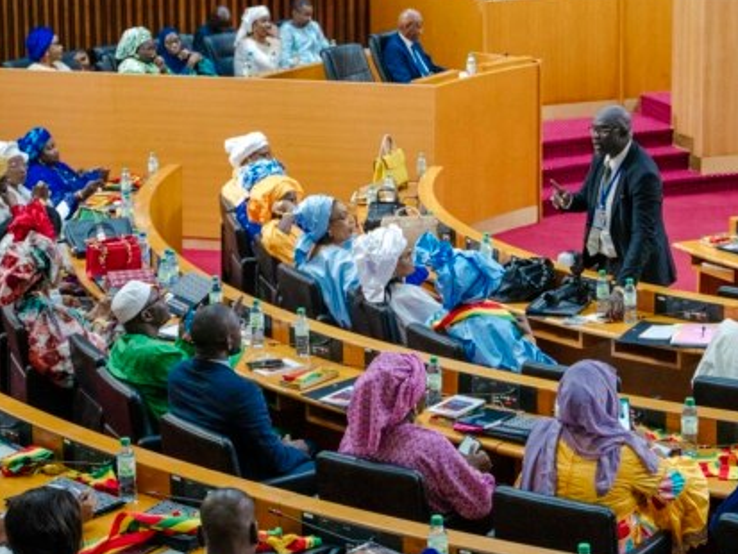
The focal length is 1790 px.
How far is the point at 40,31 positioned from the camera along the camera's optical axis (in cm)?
1376

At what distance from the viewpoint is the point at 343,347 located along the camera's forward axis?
7793mm

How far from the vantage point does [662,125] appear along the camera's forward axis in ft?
50.2

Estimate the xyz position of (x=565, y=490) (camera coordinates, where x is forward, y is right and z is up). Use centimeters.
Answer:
(556, 61, -67)

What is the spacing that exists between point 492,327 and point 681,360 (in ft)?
2.88

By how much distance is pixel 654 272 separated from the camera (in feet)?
29.1

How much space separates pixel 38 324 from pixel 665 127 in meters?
8.41

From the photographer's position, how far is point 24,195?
36.3ft

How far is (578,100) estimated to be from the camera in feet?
51.7

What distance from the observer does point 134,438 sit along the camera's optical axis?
22.9 ft

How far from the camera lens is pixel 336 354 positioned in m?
7.85

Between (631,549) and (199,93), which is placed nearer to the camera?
(631,549)

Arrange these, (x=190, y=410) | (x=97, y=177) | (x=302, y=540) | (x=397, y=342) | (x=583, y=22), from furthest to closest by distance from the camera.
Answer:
(x=583, y=22) → (x=97, y=177) → (x=397, y=342) → (x=190, y=410) → (x=302, y=540)

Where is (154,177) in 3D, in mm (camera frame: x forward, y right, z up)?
(11513, -1364, 632)

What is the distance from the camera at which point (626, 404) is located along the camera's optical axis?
6.44 m

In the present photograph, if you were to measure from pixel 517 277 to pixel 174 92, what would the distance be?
469 cm

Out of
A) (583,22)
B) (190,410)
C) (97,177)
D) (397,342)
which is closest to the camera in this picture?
(190,410)

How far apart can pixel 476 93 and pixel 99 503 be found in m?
7.45

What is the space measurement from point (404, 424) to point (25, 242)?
2848 millimetres

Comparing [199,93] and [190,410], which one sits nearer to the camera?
[190,410]

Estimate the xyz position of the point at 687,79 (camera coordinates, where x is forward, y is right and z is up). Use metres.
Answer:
(14.61, 2.61, 1.62)

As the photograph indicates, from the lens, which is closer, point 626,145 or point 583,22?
point 626,145

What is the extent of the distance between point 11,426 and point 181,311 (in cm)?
197
